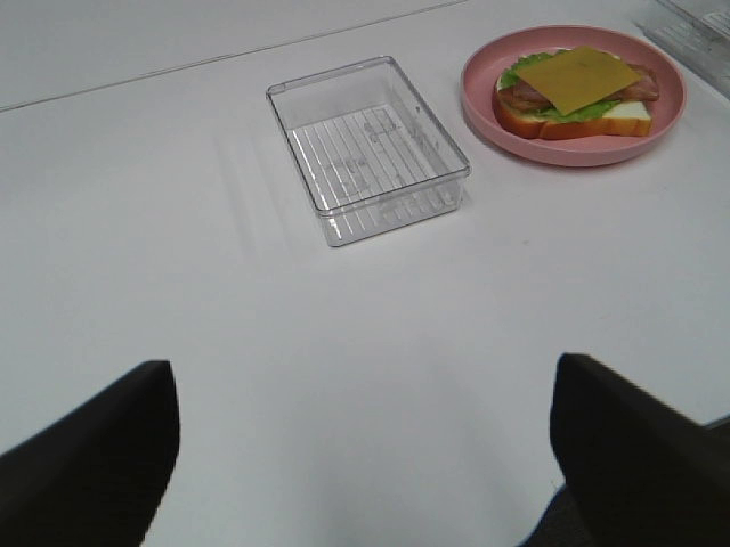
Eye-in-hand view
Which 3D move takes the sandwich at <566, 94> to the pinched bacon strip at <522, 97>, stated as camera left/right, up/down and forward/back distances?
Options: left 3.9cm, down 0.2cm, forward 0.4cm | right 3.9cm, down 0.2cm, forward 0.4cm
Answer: left 3.9cm, down 0.2cm, forward 0.4cm
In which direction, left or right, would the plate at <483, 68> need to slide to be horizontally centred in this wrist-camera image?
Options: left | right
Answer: left
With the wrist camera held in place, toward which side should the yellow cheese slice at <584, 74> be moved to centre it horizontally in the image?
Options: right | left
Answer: left
